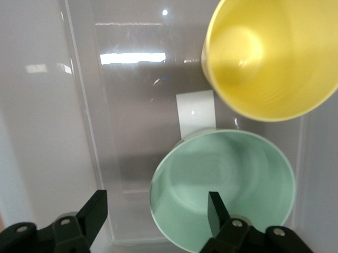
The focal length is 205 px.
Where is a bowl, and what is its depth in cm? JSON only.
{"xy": [222, 184], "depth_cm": 22.0}
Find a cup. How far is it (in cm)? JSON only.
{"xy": [272, 55], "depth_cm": 17.0}
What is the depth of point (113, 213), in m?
0.229
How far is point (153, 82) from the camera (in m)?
0.191
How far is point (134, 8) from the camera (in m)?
0.175
